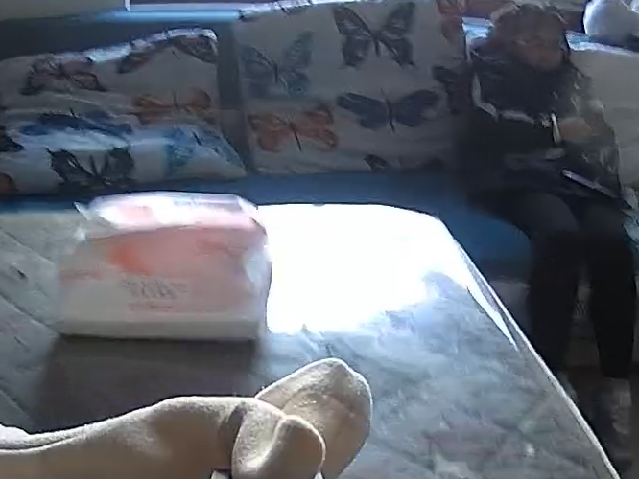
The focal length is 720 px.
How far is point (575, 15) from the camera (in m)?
2.041
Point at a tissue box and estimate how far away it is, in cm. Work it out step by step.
Position in the image: (154, 264)
Edge pixels: (61, 262), (271, 268)
Span in the image = √((271 − 61)² + (268 − 262)²) = 210 px
Real span ≈ 11.9 cm
Distance from the camera = focal length × real span ÷ span in the image = 720 × 11.9 ÷ 210 = 40.8 cm
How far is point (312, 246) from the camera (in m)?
0.521
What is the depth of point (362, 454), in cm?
32.2
